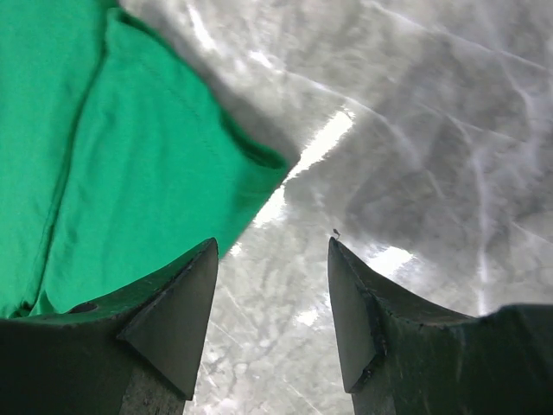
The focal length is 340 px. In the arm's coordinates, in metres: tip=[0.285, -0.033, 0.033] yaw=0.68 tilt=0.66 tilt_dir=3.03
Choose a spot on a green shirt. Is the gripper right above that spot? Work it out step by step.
Green shirt: at (121, 164)
Spot straight below the gripper: (296, 225)
Error right in the picture ≈ -0.116 m
Error up in the picture ≈ 0.017 m
Picture right, in the arm's axes = (cos(yaw), sin(yaw)) = (cos(0.68), sin(0.68)) = (0.778, 0.629)
Picture up, in the arm's axes = (-sin(yaw), cos(yaw)) = (-0.629, 0.778)
Move = error right · picture right + error up · picture up = -0.116 · (0.778, 0.629) + 0.017 · (-0.629, 0.778) = (-0.101, -0.060) m
New position = tip + move = (0.285, -0.033) + (-0.101, -0.060) = (0.184, -0.093) m
Distance to move = √((-0.101)² + (-0.060)²) = 0.117 m
Lined up (within 0.02 m)? 0.117 ≥ 0.02, so no
